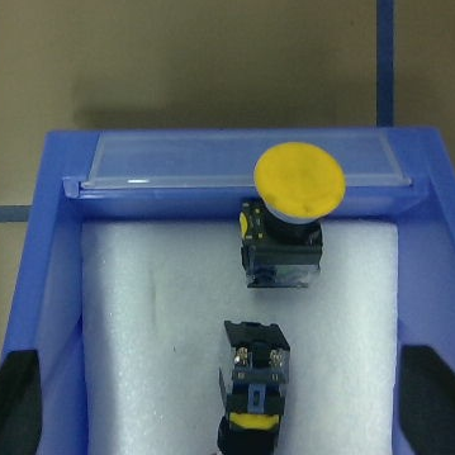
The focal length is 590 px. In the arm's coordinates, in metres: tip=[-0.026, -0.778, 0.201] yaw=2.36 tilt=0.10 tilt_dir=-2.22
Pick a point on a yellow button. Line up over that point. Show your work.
Yellow button: at (299, 179)
Where the gripper would land: (199, 253)
Error right in the picture: about 0.042 m
Error up in the picture: about 0.044 m
Picture right, in the arm's axes = (cos(yaw), sin(yaw)) = (cos(2.36), sin(2.36)) = (-0.710, 0.704)
Picture up, in the arm's axes = (-sin(yaw), cos(yaw)) = (-0.704, -0.710)
Move = error right * picture right + error up * picture up = 0.042 * (-0.710, 0.704) + 0.044 * (-0.704, -0.710) = (-0.061, -0.002) m
Target = tip + move = (-0.026, -0.778) + (-0.061, -0.002) = (-0.087, -0.780) m
Length of the move = sqrt((-0.061)^2 + (-0.002)^2) = 0.061 m
Already lined up (within 0.02 m)? 0.061 >= 0.02, so no
